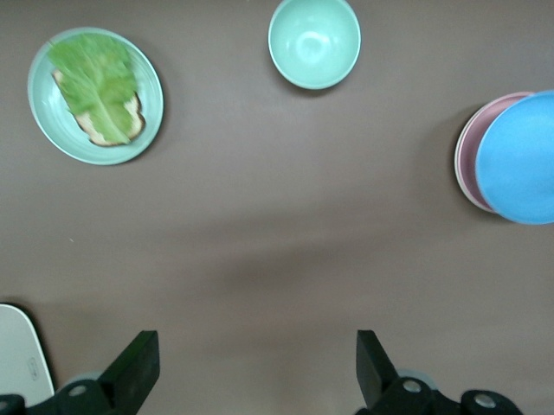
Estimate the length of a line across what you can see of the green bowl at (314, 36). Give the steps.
True size ≈ 13.5 cm
Edges: (268, 44), (360, 44)
Size in pixels = 360 - 268 = 92 px
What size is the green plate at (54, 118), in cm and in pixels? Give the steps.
True size ≈ 19.9 cm
Edges: (50, 140), (140, 51)
Size in pixels = sqrt((140 - 50)^2 + (140 - 51)^2) = 127 px
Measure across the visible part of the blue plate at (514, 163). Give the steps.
True size ≈ 16.1 cm
Edges: (515, 104), (515, 220)
Size in pixels = 220 - 104 = 116 px
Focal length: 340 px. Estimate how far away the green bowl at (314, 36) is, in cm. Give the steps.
Distance = focal length * true size / size in pixels = 340 * 13.5 / 92 = 49.9 cm
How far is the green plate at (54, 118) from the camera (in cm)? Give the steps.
Distance = focal length * true size / size in pixels = 340 * 19.9 / 127 = 53.3 cm
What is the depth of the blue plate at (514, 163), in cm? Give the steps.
Distance = focal length * true size / size in pixels = 340 * 16.1 / 116 = 47.2 cm
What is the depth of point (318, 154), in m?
0.564
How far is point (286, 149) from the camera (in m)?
0.561
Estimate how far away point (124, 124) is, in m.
0.511
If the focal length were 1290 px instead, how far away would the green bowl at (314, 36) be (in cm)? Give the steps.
Distance = focal length * true size / size in pixels = 1290 * 13.5 / 92 = 189.3 cm
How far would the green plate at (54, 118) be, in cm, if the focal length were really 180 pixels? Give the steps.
Distance = focal length * true size / size in pixels = 180 * 19.9 / 127 = 28.2 cm
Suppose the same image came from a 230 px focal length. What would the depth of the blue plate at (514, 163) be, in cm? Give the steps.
Distance = focal length * true size / size in pixels = 230 * 16.1 / 116 = 31.9 cm
